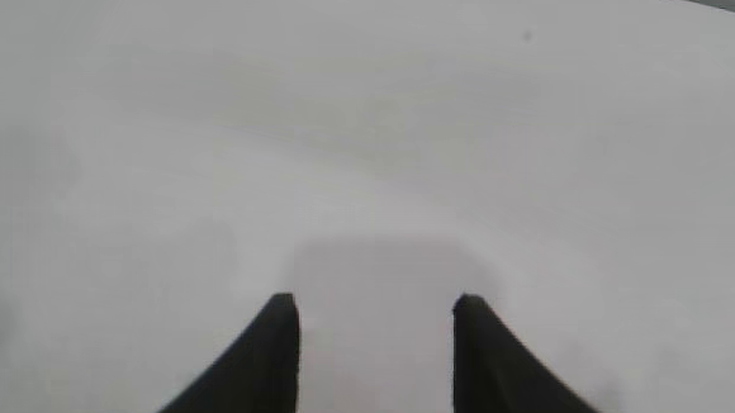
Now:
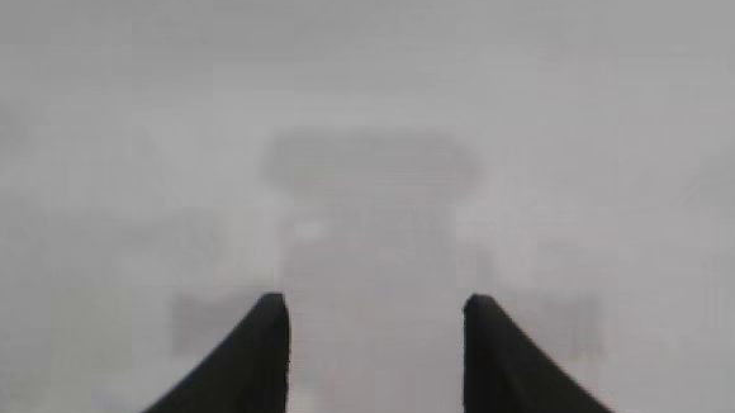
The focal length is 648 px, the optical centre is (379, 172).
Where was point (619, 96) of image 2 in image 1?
out of view
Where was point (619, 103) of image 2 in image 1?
out of view
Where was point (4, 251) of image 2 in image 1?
[322, 335]
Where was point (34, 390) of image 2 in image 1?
out of view
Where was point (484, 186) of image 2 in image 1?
out of view
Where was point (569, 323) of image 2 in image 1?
out of view
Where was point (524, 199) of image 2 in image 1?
out of view
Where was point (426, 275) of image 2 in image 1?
out of view
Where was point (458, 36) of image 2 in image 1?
out of view
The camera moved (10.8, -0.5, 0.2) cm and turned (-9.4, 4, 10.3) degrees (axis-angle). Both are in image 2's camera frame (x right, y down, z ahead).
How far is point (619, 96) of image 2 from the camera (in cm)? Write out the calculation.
Match in image 1: out of view, so can't triangulate
Estimated depth ≈ 24.8 cm
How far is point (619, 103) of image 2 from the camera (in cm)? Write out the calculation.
Match in image 1: out of view, so can't triangulate
Estimated depth ≈ 24.7 cm
